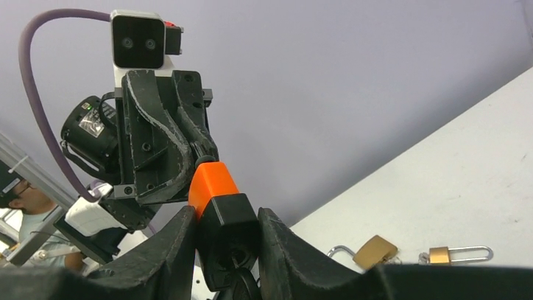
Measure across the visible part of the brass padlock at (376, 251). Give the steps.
True span ≈ 6.8 cm
Endpoints: (361, 267), (388, 241)
Apparent span = √((388 - 361)² + (267 - 241)²) = 37 px
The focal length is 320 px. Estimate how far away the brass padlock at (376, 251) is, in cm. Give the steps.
Distance from the camera = focal length × true span / apparent span = 320 × 6.8 / 37 = 58.8 cm
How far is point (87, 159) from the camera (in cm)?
32.4
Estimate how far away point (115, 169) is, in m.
0.325
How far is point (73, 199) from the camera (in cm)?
76.1
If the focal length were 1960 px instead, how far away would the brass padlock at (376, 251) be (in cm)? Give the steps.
Distance from the camera = focal length × true span / apparent span = 1960 × 6.8 / 37 = 360.2 cm
